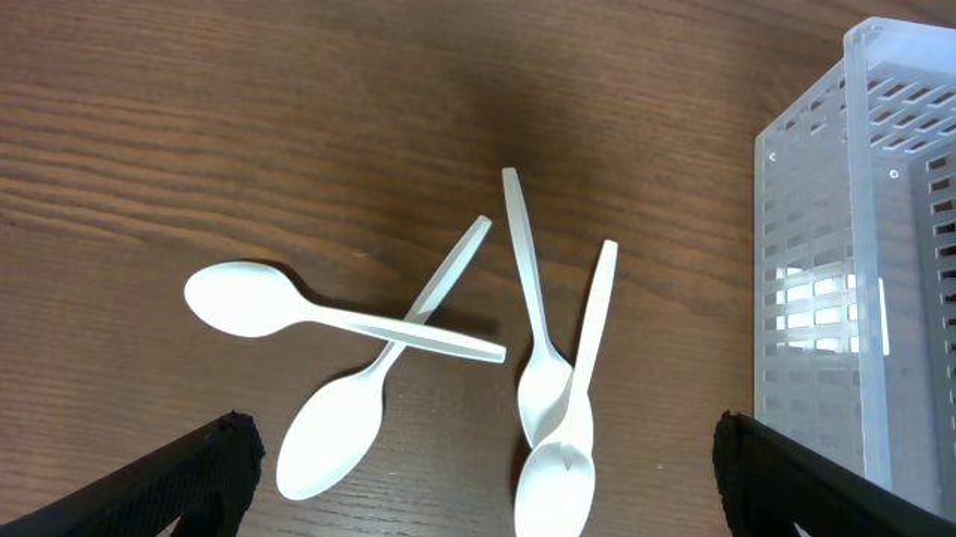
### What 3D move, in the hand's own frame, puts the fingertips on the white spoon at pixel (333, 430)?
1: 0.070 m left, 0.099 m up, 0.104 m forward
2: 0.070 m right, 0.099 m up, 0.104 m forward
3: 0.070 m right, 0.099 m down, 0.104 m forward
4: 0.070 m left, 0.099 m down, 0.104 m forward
4

